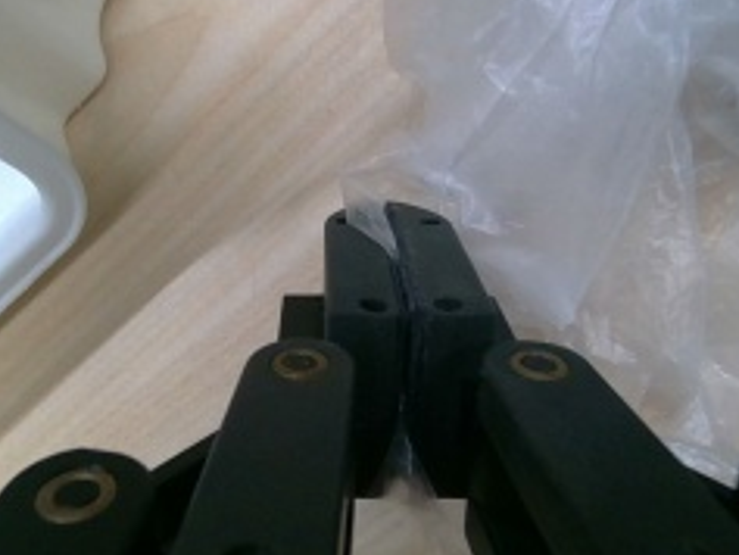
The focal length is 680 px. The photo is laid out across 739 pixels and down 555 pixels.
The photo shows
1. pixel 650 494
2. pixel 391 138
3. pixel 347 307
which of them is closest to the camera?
pixel 650 494

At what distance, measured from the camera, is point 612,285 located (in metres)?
0.102

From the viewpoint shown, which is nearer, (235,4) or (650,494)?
(650,494)

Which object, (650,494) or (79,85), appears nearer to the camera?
(650,494)

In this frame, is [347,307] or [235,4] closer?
[347,307]

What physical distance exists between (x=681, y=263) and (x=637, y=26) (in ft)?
0.120

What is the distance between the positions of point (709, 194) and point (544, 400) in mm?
50

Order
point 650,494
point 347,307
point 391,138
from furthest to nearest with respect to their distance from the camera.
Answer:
point 391,138, point 347,307, point 650,494

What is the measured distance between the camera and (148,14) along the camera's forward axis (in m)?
0.134

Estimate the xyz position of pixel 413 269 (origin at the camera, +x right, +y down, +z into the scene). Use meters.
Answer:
(0.006, -0.001, 0.090)

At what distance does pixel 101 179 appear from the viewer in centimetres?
13.4

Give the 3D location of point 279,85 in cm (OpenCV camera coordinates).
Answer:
(-1.8, -3.7, 12.9)

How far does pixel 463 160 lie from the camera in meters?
0.108

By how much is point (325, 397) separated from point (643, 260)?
0.185 feet

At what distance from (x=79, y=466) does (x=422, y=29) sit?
9.0 cm

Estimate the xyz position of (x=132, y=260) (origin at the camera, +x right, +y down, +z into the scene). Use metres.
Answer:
(-0.047, -0.003, 0.133)

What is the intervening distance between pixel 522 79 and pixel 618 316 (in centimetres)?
3.9

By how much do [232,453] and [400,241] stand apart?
4.6cm

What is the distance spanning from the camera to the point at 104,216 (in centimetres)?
13.4

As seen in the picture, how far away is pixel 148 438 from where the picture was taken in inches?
5.14

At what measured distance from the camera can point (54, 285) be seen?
0.135 m

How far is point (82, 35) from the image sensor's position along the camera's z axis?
122mm

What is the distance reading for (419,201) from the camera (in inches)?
4.31
